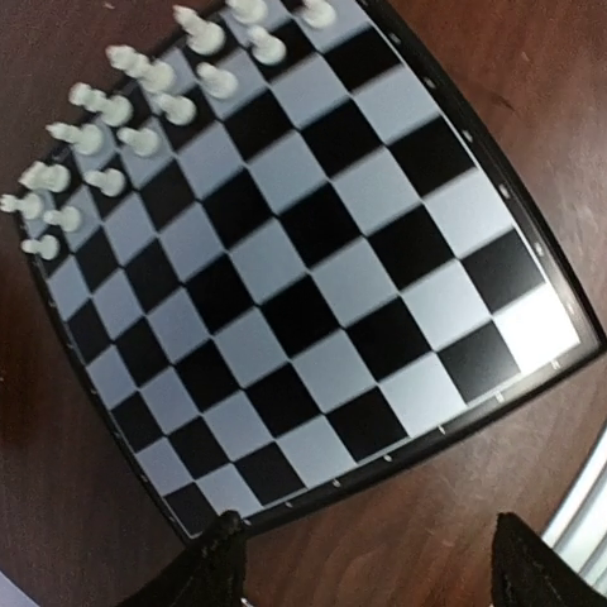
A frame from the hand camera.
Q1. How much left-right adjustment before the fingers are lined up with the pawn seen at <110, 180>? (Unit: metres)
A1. Left 0.150 m

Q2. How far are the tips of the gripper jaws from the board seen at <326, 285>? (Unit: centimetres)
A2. 13.0 cm

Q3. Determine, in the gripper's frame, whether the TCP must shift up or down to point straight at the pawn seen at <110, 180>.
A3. Up

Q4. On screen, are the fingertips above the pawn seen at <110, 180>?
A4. No

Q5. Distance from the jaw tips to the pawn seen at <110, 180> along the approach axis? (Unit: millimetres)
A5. 157 mm

